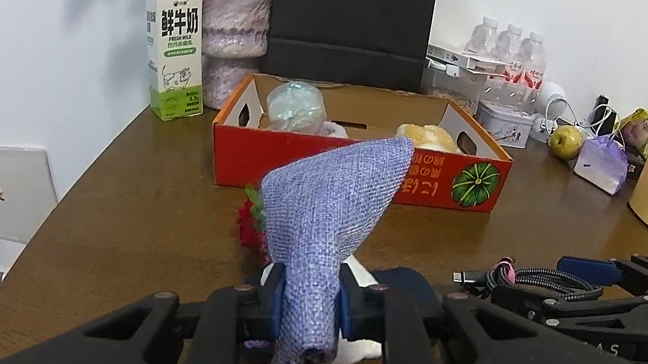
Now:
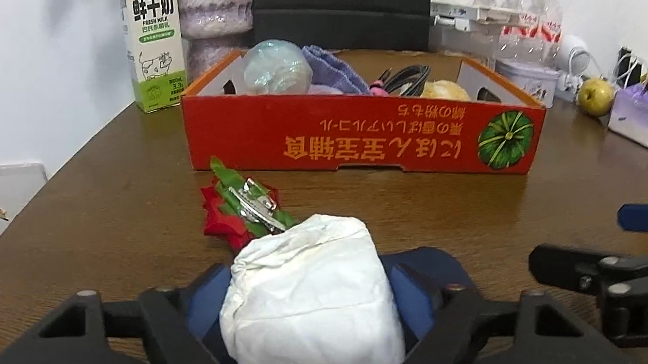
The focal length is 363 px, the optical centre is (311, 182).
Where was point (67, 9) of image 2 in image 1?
[88, 6]
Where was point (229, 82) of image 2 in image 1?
[245, 107]
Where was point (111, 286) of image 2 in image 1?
[157, 281]
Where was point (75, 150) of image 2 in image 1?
[80, 141]
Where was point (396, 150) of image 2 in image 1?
hidden
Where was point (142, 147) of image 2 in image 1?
[164, 156]
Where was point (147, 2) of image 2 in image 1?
[175, 20]
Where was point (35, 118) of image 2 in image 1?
[44, 106]
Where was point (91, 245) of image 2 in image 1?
[132, 244]
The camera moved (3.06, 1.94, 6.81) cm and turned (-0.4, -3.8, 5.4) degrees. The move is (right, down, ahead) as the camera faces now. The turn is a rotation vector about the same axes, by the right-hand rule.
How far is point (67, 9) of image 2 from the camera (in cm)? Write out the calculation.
In image 1: (88, 6)
Lens distortion: too large to triangulate
Depth by eye: about 52.7 cm
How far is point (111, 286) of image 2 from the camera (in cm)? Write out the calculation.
In image 1: (157, 281)
Lens distortion: too large to triangulate
Depth by eye: about 19.4 cm
